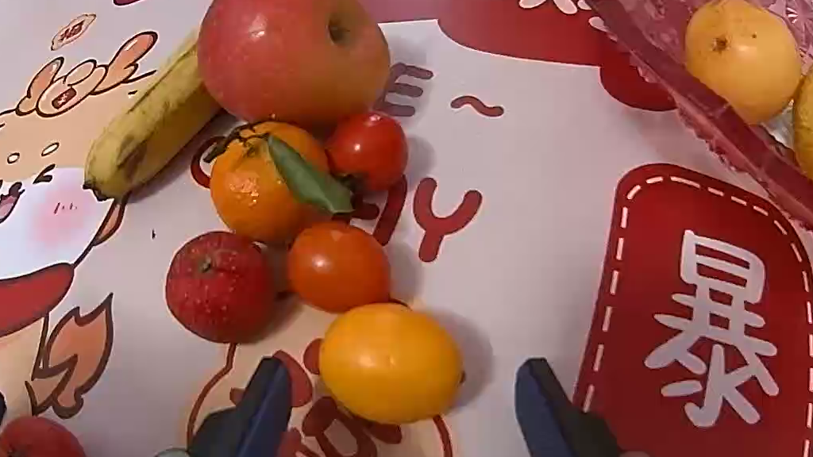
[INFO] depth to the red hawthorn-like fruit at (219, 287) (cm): 13
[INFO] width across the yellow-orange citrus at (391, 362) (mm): 36
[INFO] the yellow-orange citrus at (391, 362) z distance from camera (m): 0.11
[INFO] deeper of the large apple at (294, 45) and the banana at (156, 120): banana
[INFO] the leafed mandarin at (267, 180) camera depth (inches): 6
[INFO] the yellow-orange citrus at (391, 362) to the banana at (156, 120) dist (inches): 5
